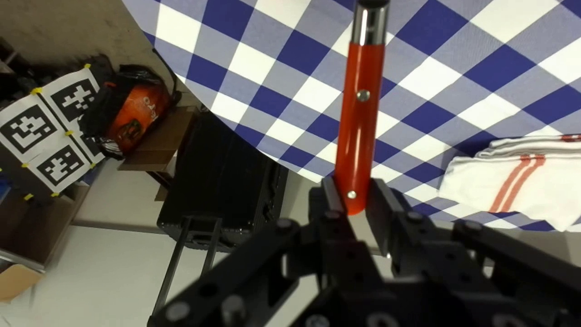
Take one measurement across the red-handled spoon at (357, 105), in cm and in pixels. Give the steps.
Actual span ≈ 1.6 cm
Endpoints: (342, 104), (378, 108)
Apparent span = √((378 − 342)² + (108 − 104)²) = 36 px
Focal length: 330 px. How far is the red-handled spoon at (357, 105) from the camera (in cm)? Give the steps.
Distance = focal length × actual span / apparent span = 330 × 1.6 / 36 = 14.7 cm
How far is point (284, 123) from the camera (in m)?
0.431
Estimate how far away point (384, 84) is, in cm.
34.5
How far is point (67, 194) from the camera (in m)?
1.785
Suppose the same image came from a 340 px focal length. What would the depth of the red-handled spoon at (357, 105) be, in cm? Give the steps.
Distance = focal length × actual span / apparent span = 340 × 1.6 / 36 = 15.1 cm
